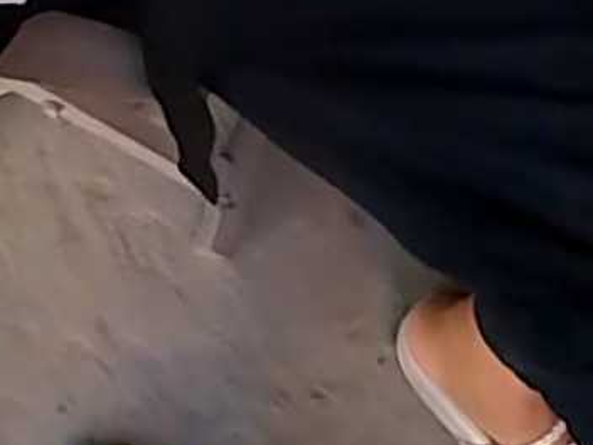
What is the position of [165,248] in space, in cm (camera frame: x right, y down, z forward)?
(-10.3, 2.1, 83.0)

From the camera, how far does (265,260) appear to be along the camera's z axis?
0.821 metres

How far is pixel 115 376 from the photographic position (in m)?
0.805

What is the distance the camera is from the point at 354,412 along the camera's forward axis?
79.2cm

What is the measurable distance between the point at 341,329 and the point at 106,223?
204mm

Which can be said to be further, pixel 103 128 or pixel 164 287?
pixel 164 287

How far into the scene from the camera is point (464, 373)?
2.315ft

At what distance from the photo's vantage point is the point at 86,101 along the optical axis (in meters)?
0.709

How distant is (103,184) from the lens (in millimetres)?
847

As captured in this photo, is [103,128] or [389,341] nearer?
[103,128]

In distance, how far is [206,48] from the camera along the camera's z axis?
0.453 meters

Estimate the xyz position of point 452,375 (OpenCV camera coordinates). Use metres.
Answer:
(0.105, 0.104, 0.717)

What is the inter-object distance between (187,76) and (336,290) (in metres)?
0.360

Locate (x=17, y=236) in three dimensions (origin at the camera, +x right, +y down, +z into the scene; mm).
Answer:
(-222, 12, 840)

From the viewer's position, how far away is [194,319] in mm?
813

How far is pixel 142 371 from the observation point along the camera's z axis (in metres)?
0.805

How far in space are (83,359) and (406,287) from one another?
25.6 cm

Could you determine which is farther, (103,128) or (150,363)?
(150,363)

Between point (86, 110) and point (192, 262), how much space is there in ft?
0.538

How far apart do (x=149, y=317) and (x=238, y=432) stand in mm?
114

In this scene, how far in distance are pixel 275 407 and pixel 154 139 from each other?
0.717 feet
